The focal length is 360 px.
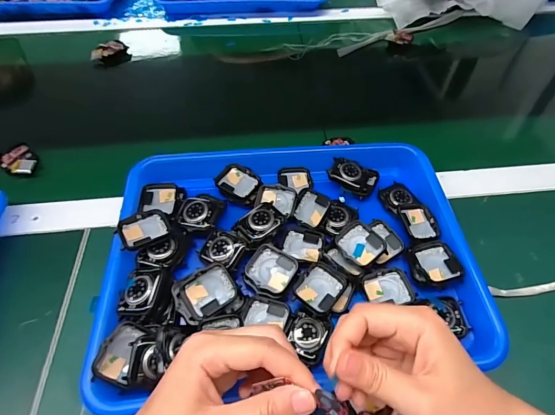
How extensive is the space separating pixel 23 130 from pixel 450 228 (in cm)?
164.6

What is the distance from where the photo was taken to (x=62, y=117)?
1.571m

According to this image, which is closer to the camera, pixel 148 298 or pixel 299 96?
pixel 148 298

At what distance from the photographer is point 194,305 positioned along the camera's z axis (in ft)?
1.041

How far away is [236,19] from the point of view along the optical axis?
0.672 metres

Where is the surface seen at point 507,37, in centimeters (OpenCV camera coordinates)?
(43.9, -32.6, 64.5)

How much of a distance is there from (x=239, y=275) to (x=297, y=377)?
13.8 centimetres

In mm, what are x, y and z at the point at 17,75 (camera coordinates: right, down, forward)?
(-931, -480, 1356)

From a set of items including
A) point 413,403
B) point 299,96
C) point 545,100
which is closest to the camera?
point 413,403

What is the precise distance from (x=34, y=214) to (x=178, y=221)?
18.5 cm

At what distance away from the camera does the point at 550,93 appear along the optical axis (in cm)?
78.8

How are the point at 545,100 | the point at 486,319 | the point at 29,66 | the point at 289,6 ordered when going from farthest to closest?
the point at 29,66
the point at 545,100
the point at 289,6
the point at 486,319

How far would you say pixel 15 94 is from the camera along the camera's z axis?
1415mm

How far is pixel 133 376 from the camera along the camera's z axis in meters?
0.285

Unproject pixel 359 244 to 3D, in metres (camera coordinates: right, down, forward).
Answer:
(0.080, 0.034, 0.349)

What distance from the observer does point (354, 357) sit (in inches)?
8.52

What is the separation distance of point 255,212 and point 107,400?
0.185 m

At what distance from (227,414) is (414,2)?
71.1 centimetres

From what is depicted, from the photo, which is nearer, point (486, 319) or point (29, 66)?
point (486, 319)

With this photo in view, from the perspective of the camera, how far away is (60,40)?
1.403 meters

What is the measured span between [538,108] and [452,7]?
1.266 feet

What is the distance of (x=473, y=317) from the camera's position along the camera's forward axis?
0.309 meters

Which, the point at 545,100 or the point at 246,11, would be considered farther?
the point at 545,100
